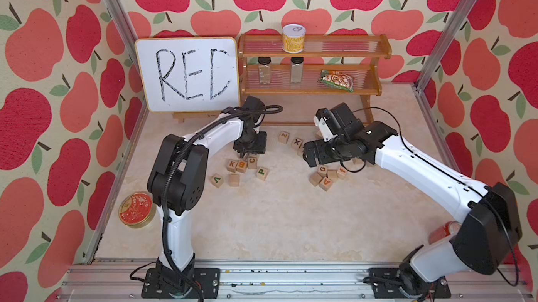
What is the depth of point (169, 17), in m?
1.03
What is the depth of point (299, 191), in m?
0.92
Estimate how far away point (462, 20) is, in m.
0.99
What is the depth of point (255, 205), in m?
0.89
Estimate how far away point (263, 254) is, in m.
0.81
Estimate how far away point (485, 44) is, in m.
0.89
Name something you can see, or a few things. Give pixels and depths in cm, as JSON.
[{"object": "snack packet", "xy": [345, 80], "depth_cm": 95.4}, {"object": "yellow tin can", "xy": [294, 36], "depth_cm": 87.7}]
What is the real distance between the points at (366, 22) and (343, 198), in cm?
64.2
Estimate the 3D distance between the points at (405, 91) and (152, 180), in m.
1.07
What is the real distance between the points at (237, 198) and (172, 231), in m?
0.35
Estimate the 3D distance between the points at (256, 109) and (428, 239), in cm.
62.9
